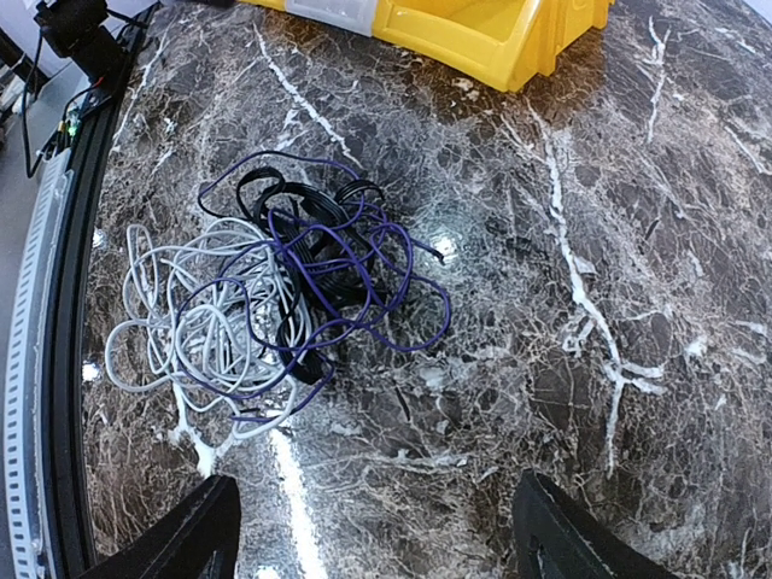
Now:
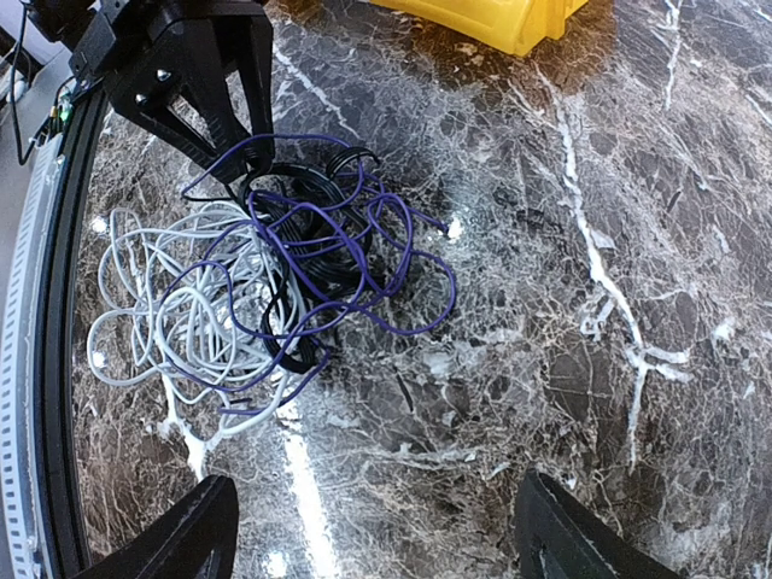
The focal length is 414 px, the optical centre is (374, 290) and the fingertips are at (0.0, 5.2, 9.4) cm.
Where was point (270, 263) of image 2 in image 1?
[281, 284]
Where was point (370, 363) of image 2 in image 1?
[371, 377]
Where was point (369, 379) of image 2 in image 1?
[370, 391]
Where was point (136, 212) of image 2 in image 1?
[148, 230]
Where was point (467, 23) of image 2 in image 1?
[463, 61]
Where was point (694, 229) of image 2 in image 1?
[670, 255]
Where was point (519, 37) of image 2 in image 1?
[512, 75]
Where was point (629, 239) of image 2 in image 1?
[608, 265]
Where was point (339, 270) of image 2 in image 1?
[348, 287]
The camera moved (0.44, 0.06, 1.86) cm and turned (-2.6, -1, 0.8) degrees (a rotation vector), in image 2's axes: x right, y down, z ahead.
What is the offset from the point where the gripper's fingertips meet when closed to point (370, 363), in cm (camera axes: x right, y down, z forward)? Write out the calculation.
Match in image 1: (371, 377)
Lens distortion: small
Without the rotation = (371, 377) rotated by (2.6, 1, -0.8) degrees = (379, 358)
Parallax in x = 379 - 370 = 9 px, too small to triangulate
Depth by eye ~ 18.4 cm
Right of the camera = (x - centre x) * depth / focal length = (370 - 374) * 18.4 / 414 = -0.2 cm
Down from the camera = (y - centre y) * depth / focal length = (363 - 290) * 18.4 / 414 = 3.2 cm
Offset = (right, down, depth) - fingertips = (-0.2, 3.2, 18.4) - (0.0, 5.2, 9.4) = (-0.2, -2.0, 9.0) cm
Would the fingertips close on that exact spot? no
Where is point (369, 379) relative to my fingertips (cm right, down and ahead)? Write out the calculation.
Match in image 1: (370, 391)
Lens distortion: small
Without the rotation = (370, 391) rotated by (2.6, 1, -0.8) degrees = (378, 371)
Parallax in x = 378 - 369 = 9 px, too small to triangulate
Depth by eye ~ 18.1 cm
Right of the camera = (x - centre x) * depth / focal length = (369 - 374) * 18.1 / 414 = -0.2 cm
Down from the camera = (y - centre y) * depth / focal length = (379 - 290) * 18.1 / 414 = 3.9 cm
Offset = (right, down, depth) - fingertips = (-0.2, 3.9, 18.1) - (0.0, 5.2, 9.4) = (-0.2, -1.3, 8.7) cm
Would the fingertips close on that exact spot? no
